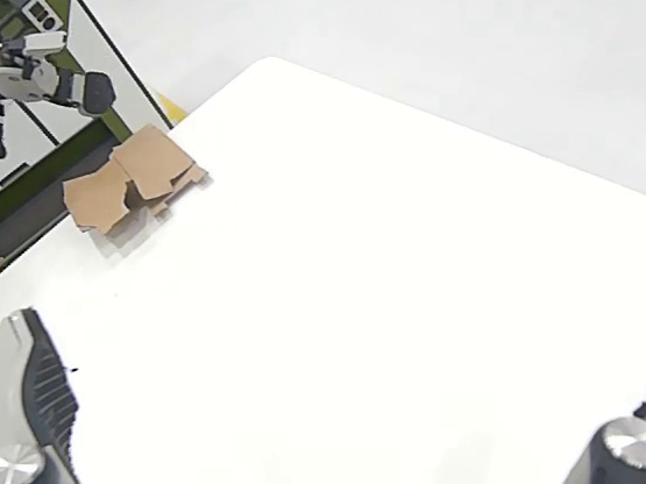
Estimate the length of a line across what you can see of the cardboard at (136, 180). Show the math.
True size: about 14.6 cm
Edge pixels: (77, 223), (181, 149)
Size in pixels = sqrt((181 - 77)^2 + (223 - 149)^2) = 128 px
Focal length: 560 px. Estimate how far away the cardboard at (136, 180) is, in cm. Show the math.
Distance = focal length * true size / size in pixels = 560 * 14.6 / 128 = 63.9 cm
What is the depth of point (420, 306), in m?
0.400
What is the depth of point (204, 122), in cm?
71.6
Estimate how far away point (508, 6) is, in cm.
168.4
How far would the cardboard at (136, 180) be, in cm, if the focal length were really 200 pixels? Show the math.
Distance = focal length * true size / size in pixels = 200 * 14.6 / 128 = 22.8 cm
